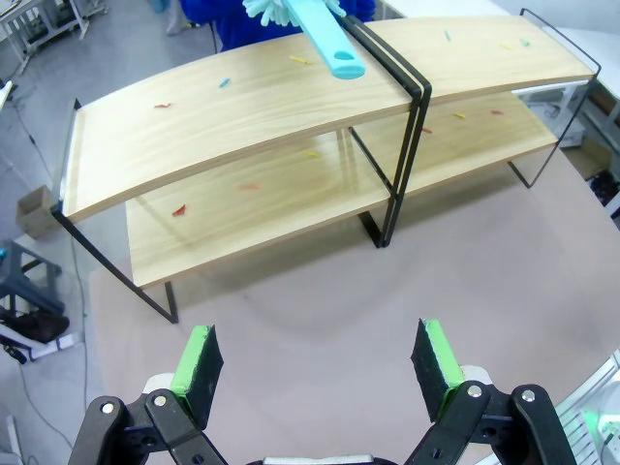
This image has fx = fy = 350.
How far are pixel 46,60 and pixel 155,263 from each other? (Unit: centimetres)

Roughly 449.3 cm.

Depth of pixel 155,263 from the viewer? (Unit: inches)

Roughly 18.5 in from the viewpoint.

